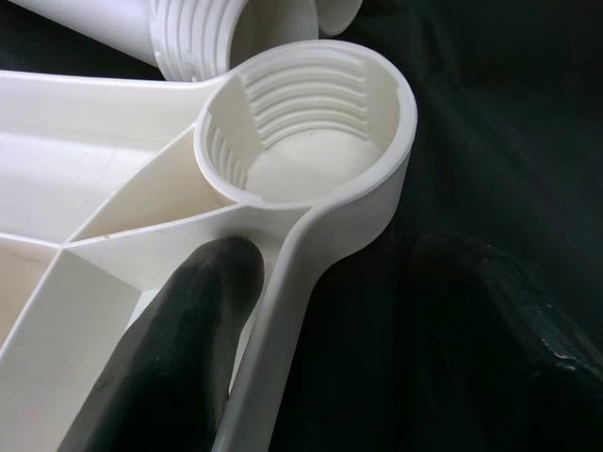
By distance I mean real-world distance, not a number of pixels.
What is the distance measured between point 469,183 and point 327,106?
5.8 cm

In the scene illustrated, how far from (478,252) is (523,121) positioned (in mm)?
103

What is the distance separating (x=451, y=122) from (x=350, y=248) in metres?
0.078

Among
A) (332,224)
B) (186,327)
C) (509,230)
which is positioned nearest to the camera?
(186,327)

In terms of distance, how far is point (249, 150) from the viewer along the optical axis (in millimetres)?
137

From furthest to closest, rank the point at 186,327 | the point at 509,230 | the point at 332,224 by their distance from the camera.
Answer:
1. the point at 509,230
2. the point at 332,224
3. the point at 186,327

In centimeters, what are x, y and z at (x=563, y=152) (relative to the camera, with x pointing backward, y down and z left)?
(-14.1, -2.7, -9.5)

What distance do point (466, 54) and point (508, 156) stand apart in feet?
0.209

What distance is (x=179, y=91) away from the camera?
0.122m

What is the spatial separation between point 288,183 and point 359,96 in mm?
38

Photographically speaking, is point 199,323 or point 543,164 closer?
point 199,323

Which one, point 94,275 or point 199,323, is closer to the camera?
point 199,323

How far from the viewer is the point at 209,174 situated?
3.94 inches

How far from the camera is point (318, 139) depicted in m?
0.143

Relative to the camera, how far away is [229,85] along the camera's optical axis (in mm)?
120

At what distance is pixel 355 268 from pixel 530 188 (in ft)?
0.226

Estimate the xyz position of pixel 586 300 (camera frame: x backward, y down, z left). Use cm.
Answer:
(-10.7, 2.2, -7.8)

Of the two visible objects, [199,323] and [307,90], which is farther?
[307,90]

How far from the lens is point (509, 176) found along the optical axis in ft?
0.448

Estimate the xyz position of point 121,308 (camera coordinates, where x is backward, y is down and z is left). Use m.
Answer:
(-0.119, 0.026, 0.058)

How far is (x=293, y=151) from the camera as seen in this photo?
142mm

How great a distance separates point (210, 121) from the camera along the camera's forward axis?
0.114m

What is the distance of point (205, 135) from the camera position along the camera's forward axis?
11.1 cm
